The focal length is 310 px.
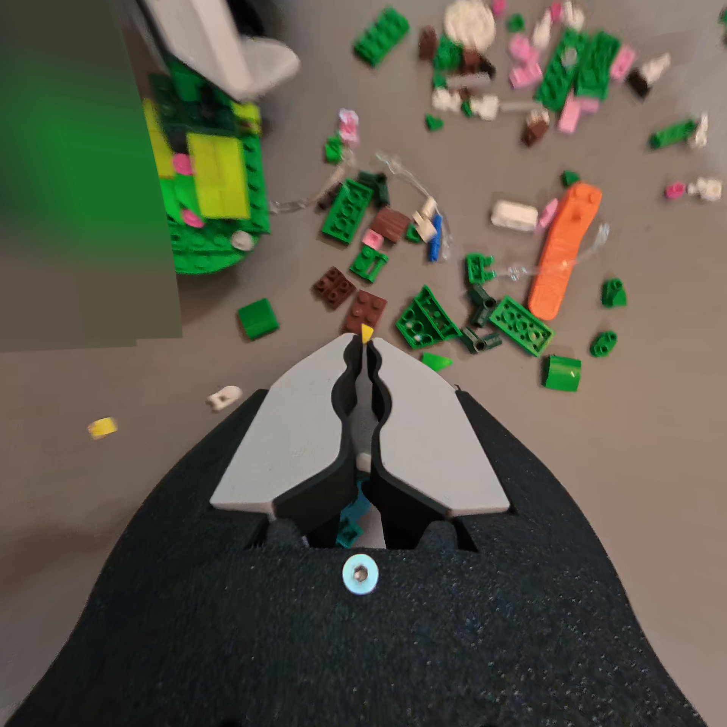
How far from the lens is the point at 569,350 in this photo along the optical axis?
162 millimetres

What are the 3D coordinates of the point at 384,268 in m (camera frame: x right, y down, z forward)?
(0.011, -0.051, 0.164)

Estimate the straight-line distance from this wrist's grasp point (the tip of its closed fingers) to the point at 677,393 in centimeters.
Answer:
16.8

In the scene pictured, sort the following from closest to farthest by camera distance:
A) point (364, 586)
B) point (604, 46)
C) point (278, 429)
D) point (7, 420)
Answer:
point (364, 586) < point (278, 429) < point (7, 420) < point (604, 46)

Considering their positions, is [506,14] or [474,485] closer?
[474,485]

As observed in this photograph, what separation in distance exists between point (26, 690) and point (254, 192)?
24.8 centimetres

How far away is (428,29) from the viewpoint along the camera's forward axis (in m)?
0.163

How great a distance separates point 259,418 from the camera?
8.4cm

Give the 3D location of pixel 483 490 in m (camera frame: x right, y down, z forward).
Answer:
(0.026, 0.028, 0.067)

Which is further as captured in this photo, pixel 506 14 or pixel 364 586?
pixel 506 14

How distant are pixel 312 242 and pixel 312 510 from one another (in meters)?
0.138

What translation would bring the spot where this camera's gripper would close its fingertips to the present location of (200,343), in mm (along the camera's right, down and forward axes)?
(-85, 0, 16)

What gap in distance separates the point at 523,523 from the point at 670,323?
0.177 m

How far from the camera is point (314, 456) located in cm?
7.3

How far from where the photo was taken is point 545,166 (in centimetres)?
17.1

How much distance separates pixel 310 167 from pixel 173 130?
3.19 inches

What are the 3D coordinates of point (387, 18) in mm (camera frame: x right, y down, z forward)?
(14, -194, 172)

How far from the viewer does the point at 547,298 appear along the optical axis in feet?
0.520

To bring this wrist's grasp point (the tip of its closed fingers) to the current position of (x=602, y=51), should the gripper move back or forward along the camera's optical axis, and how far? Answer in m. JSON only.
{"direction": "forward", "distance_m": 0.028}

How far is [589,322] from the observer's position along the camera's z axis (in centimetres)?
16.3

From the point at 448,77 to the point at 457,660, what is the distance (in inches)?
9.63

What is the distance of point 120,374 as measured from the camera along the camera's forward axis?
6.15 inches

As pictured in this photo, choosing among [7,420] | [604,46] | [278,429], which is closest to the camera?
[278,429]

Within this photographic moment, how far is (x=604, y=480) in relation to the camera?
0.511 feet

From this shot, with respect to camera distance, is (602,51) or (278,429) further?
(602,51)

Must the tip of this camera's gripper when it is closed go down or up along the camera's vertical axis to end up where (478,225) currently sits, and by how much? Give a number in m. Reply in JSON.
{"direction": "up", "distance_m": 0.065}

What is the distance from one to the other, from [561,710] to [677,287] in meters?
0.212
